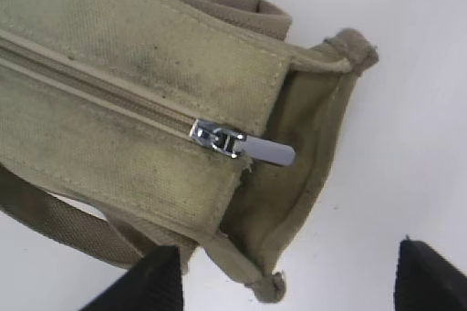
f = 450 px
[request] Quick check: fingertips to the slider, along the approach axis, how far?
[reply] The approach depth from the fingertips to the slider is about 74 mm.
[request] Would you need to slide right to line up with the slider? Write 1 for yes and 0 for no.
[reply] 0
